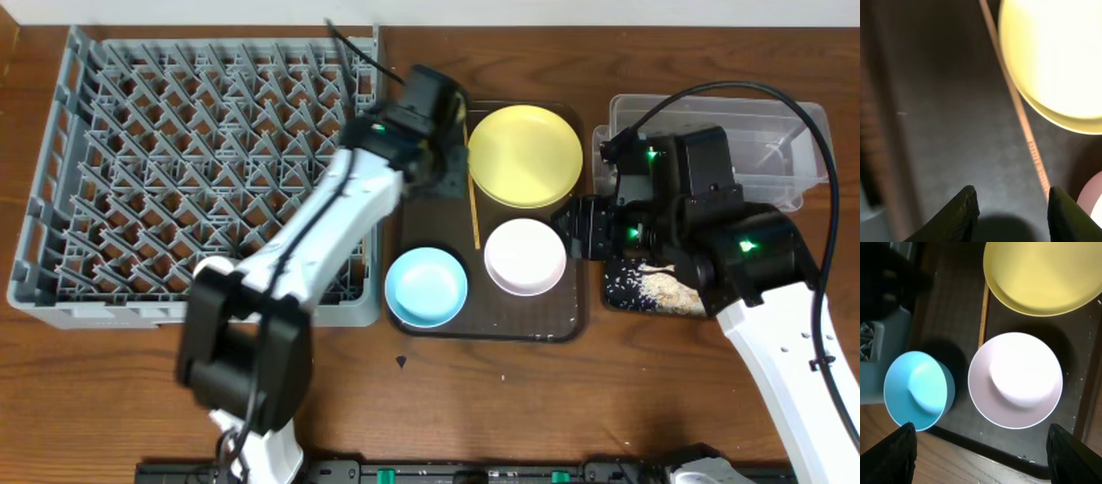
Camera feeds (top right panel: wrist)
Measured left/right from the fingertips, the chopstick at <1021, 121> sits 1.2 cm right.
